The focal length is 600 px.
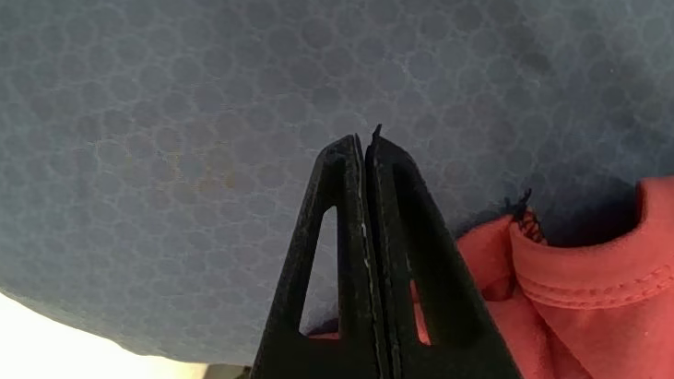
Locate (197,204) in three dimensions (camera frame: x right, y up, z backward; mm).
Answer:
(-34, -4, -144)

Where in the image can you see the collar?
(640,263)

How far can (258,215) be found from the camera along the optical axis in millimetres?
145

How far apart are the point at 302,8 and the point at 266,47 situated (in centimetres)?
1.1

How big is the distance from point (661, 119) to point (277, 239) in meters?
0.094

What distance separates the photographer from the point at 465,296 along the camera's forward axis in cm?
8.5

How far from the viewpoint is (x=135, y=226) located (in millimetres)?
149

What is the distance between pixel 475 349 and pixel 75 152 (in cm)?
10.6

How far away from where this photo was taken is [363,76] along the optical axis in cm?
12.7

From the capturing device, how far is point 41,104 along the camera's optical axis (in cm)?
13.7

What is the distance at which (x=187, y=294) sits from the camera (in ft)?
0.533

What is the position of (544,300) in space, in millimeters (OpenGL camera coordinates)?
(45, -24, -133)

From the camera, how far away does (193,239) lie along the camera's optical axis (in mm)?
150

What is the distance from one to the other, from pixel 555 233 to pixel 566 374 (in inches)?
1.41

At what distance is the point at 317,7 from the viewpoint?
0.398ft
